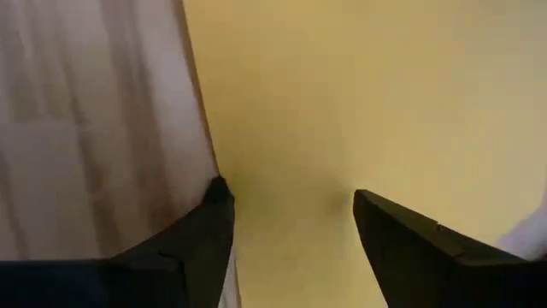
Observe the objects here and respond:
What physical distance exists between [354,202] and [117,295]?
0.288ft

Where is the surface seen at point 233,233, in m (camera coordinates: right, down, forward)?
(-0.014, 0.028, 0.100)

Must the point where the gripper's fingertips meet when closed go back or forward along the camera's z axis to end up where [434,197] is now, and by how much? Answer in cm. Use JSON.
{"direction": "forward", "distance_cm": 2.8}

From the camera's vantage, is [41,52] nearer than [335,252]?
Yes

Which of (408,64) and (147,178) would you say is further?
(408,64)

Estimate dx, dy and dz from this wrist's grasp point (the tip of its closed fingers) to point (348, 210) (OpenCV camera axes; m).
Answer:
(0.022, 0.005, 0.010)

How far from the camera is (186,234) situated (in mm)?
66

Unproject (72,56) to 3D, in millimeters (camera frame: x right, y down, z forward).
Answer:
(-52, -26, 71)

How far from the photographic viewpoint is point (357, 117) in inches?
4.39

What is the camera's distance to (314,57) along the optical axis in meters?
0.099

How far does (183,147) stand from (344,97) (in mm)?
63

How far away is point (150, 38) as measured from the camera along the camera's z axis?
79 millimetres

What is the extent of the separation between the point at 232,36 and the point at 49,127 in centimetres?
5.7

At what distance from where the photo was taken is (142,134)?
82mm

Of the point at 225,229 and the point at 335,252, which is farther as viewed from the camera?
the point at 335,252

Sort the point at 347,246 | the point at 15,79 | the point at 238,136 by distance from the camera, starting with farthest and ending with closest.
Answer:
1. the point at 347,246
2. the point at 238,136
3. the point at 15,79

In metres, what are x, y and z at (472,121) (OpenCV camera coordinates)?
(0.100, -0.017, 0.137)

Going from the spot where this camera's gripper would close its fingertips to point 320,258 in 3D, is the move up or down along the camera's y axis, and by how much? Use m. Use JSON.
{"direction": "down", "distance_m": 0.026}

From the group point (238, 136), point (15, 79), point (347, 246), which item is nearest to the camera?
point (15, 79)

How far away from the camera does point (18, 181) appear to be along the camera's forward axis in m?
0.071

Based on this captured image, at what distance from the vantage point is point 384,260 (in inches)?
3.27

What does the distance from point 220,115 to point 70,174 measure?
0.046m

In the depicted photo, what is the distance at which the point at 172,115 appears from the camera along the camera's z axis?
8.6 cm

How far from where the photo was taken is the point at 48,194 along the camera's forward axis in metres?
0.075

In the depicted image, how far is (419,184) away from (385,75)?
0.182 ft

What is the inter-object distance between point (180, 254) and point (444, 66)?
0.132 meters

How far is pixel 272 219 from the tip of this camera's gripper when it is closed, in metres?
0.013
